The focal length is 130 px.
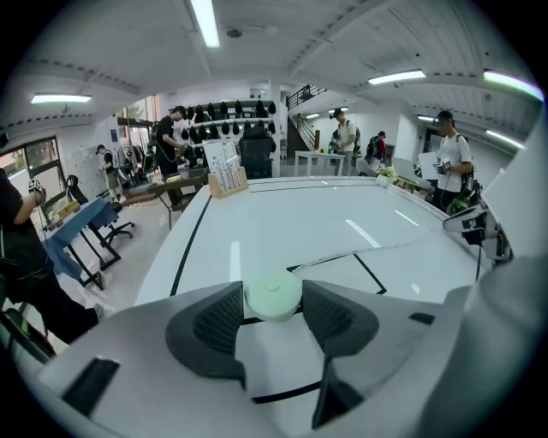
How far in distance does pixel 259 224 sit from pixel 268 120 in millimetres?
3040

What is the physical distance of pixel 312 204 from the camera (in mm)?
284

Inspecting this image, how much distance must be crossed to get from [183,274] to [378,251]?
0.27 m

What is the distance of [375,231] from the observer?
0.20 meters

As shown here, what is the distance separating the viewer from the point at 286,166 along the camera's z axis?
15.808ft

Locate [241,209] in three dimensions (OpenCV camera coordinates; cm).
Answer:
(-6.6, -2.1, 26.5)

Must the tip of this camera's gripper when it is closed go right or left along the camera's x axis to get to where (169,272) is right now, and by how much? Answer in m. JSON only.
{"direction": "left", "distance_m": 0.138}

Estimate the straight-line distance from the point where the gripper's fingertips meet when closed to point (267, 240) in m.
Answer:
0.08

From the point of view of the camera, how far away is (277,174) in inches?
137.32

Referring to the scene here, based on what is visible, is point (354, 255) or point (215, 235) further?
point (215, 235)

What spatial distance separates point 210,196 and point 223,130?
8.925ft

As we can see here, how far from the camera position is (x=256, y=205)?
0.28 m

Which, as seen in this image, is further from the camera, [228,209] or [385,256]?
[228,209]

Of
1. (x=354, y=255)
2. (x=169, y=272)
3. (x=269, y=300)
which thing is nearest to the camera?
(x=269, y=300)

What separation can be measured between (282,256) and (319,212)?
0.450 ft

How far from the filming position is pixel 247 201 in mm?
295

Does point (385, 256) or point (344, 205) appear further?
point (344, 205)

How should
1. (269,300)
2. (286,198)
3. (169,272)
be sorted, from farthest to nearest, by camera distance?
(286,198)
(169,272)
(269,300)

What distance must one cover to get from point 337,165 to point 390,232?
2.74m

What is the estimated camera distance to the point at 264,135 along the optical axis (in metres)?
1.63

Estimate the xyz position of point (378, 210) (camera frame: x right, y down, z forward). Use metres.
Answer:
(0.249, -0.020, 0.258)

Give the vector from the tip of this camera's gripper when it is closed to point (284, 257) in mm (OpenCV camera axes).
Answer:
(7, -4, 49)

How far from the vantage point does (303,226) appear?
214mm

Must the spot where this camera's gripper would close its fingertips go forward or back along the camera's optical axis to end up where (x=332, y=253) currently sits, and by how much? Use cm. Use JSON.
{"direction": "forward", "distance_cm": 5.2}

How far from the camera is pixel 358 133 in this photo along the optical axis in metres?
1.94

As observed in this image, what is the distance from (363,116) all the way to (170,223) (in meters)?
6.46

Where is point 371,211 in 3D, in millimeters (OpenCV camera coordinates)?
(224, -17, 255)
